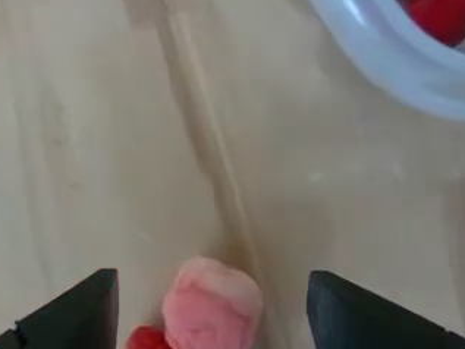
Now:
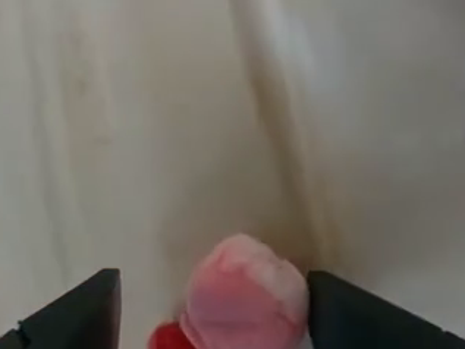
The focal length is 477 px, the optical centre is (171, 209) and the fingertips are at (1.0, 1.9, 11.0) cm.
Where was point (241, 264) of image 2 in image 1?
[207, 279]
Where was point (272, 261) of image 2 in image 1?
[231, 276]
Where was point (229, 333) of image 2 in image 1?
[199, 334]
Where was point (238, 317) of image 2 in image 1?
[207, 321]
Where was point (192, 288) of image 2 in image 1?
[169, 298]
